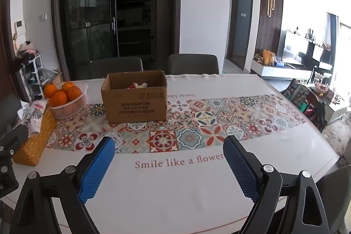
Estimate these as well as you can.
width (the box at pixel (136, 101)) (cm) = 23.0
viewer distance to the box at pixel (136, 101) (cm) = 52.3
